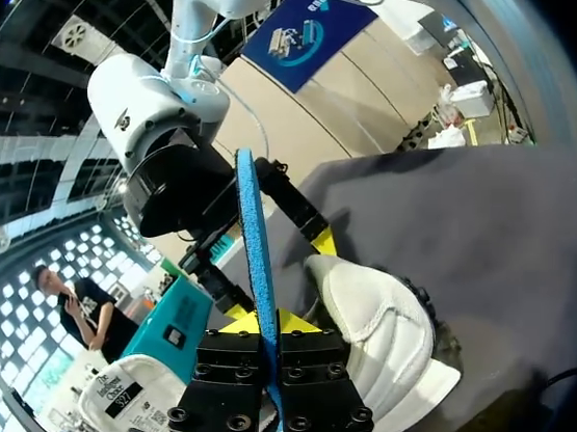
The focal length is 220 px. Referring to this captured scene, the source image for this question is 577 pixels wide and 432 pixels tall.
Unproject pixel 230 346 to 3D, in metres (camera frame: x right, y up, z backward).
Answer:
(-0.022, -0.052, -0.074)

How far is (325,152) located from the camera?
2.067m

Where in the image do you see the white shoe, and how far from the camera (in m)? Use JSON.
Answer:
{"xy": [384, 329], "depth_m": 0.087}

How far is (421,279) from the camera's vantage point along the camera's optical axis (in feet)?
0.573

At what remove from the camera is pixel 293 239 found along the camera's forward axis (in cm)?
53.1

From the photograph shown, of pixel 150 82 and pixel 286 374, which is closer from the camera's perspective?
pixel 286 374

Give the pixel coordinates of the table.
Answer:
(480,241)

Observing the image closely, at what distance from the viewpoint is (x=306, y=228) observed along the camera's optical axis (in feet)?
0.552

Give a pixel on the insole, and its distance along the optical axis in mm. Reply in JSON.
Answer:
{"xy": [255, 230], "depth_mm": 97}

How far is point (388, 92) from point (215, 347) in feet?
8.543

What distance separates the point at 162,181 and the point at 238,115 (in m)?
2.048

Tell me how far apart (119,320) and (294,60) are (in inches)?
90.31

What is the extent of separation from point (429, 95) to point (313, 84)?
149.7 cm

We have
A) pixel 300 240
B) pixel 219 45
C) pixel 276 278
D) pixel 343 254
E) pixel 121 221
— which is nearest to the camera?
pixel 343 254

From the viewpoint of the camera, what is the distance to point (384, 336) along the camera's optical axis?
0.086m

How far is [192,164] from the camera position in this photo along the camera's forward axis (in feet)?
0.425

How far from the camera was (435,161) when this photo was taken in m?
0.278

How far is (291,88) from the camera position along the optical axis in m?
1.632

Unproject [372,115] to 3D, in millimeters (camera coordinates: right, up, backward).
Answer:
(896, 1052, -2018)

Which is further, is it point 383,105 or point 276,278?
point 383,105
